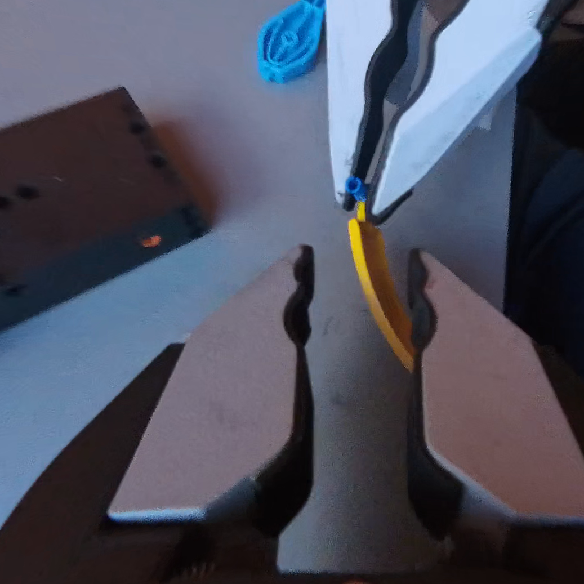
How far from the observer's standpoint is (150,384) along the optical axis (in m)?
0.090

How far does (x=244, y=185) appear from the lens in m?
0.196

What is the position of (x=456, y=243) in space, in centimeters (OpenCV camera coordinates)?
(7.2, -2.1, 18.8)

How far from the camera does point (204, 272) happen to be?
0.596ft

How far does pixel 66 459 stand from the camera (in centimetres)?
7.7

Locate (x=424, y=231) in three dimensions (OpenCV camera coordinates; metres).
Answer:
(0.059, -0.026, 0.190)

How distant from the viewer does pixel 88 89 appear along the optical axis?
209 mm

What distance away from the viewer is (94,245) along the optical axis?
158 millimetres

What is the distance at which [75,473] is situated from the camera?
0.074 m

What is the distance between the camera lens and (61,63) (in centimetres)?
21.4

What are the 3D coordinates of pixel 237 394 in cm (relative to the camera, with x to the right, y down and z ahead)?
(-0.9, 1.9, 8.4)

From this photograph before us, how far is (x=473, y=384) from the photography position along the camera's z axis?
0.080m
